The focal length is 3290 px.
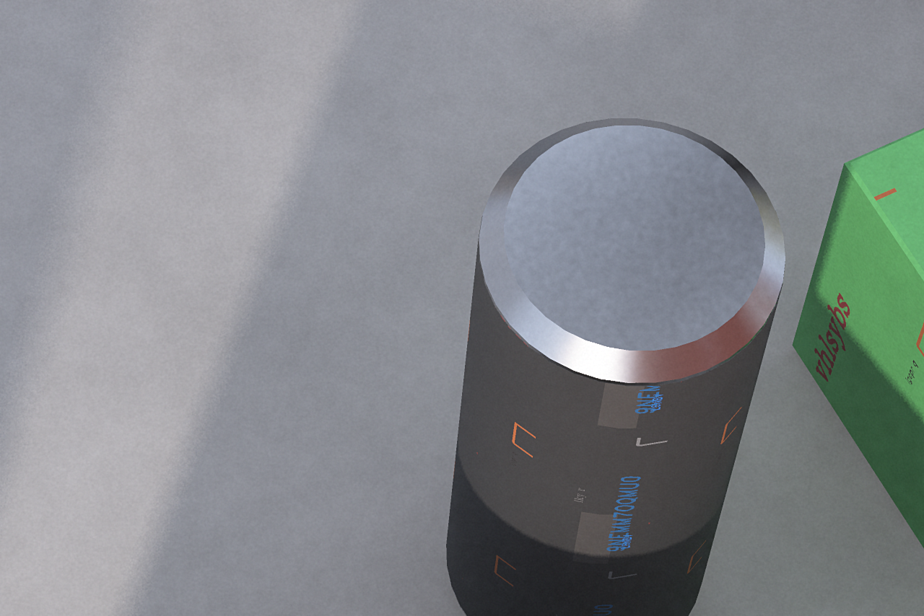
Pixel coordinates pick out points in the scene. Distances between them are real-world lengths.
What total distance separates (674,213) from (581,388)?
0.114 ft

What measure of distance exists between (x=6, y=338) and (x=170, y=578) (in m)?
0.07

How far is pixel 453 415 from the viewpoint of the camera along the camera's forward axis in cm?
69.6

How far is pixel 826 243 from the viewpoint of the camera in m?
0.67

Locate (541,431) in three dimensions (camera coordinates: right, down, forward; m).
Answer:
(0.014, 0.022, 0.579)

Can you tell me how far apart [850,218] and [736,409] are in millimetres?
80

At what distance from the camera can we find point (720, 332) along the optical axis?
1.825 feet

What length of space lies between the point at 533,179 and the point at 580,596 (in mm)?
100

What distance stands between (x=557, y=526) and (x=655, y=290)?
6.6 cm

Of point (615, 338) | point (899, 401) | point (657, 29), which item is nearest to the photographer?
point (615, 338)

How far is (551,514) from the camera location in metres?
0.60

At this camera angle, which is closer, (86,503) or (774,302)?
(774,302)

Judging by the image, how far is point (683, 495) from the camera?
600 mm

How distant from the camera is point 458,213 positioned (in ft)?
2.37

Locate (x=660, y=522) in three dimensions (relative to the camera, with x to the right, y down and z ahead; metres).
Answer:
(0.037, 0.040, 0.607)

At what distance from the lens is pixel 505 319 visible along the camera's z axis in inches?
22.04

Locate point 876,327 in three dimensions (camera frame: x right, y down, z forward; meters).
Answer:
(0.083, 0.004, 0.661)

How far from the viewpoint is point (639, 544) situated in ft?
2.01

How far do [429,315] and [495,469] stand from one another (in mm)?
108

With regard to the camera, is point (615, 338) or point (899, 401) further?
point (899, 401)

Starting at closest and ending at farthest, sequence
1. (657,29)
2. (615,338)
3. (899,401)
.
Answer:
(615,338), (899,401), (657,29)

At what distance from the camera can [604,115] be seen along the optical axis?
73.5cm

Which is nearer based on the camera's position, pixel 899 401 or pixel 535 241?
pixel 535 241
